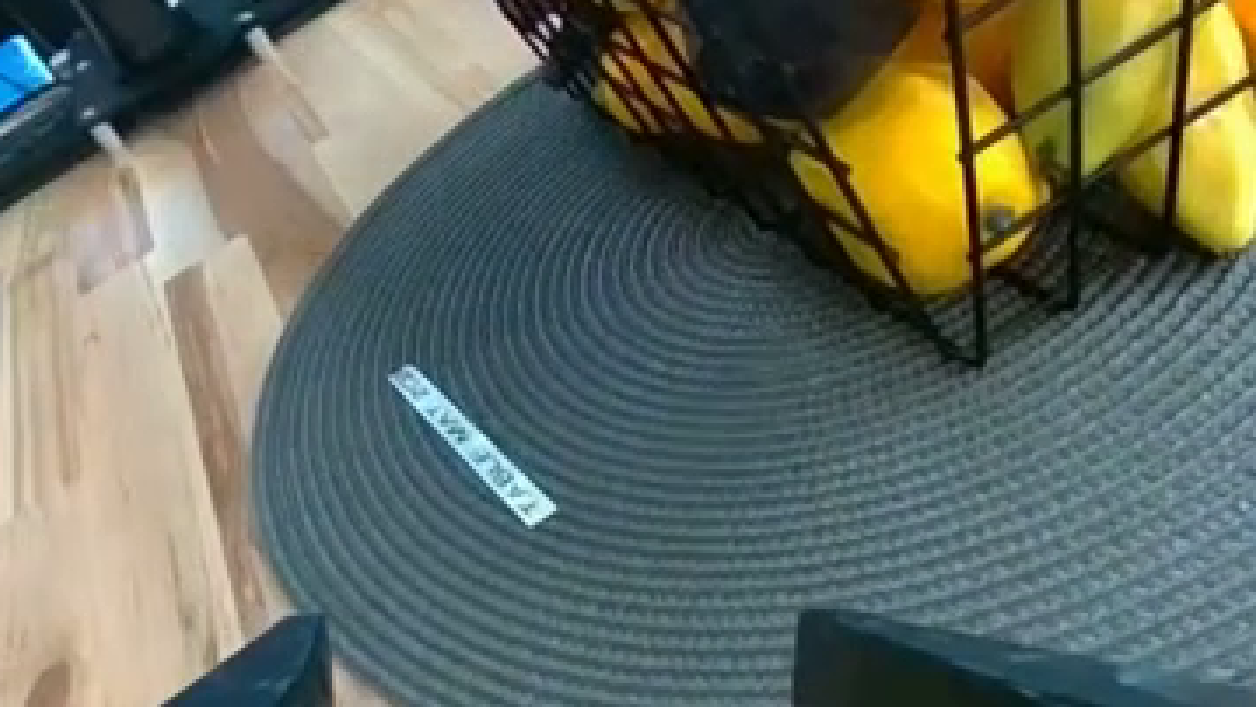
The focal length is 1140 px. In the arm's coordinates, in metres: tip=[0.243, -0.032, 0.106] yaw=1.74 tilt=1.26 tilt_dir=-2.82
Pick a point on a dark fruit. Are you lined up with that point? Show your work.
Dark fruit: pixel (778, 8)
Spot straight below the gripper: below the image
Offset right in the image ≈ 0.050 m
Offset up in the image ≈ 0.173 m
Image right, in the arm's axes = (cos(yaw), sin(yaw)) = (cos(1.74), sin(1.74)) = (-0.168, 0.986)
Image up, in the arm's axes = (-sin(yaw), cos(yaw)) = (-0.986, -0.168)
Move = offset right · image right + offset up · image up = 0.050 · (-0.168, 0.986) + 0.173 · (-0.986, -0.168) = (-0.179, 0.020) m
Target = tip + move = (0.243, -0.032) + (-0.179, 0.020) = (0.064, -0.012) m
Distance to move = √((-0.179)² + 0.020²) = 0.180 m
Lined up (within 0.02 m)? 0.180 ≥ 0.02, so no
